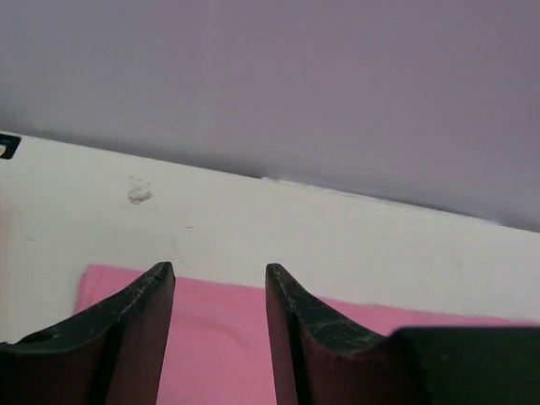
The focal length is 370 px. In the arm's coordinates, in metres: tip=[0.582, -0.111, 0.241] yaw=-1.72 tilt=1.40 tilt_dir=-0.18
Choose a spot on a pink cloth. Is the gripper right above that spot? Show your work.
Pink cloth: at (216, 402)
Going straight down, the gripper lands at: (188, 364)
Error right in the picture ≈ 0.026 m
Error up in the picture ≈ -0.032 m
Picture right, in the arm's axes = (cos(yaw), sin(yaw)) = (cos(-1.72), sin(-1.72)) = (-0.149, -0.989)
Picture up, in the arm's axes = (-sin(yaw), cos(yaw)) = (0.989, -0.149)
Move = error right × picture right + error up × picture up = 0.026 × (-0.149, -0.989) + (-0.032) × (0.989, -0.149) = (-0.036, -0.021) m
New position = tip + move = (0.582, -0.111) + (-0.036, -0.021) = (0.546, -0.132) m
Length of the move = √((-0.036)² + (-0.021)²) = 0.042 m
Lined up (within 0.02 m)? 0.042 ≥ 0.02, so no
